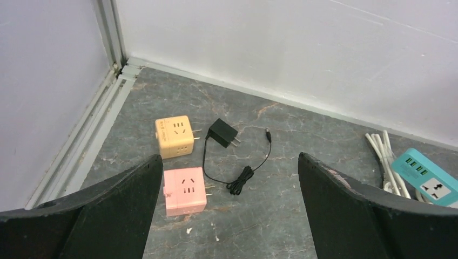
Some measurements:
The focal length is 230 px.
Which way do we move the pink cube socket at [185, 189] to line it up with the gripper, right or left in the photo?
right
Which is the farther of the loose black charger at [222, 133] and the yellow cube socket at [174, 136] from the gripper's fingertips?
loose black charger
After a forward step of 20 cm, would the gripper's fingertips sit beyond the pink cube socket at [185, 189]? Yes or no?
Yes
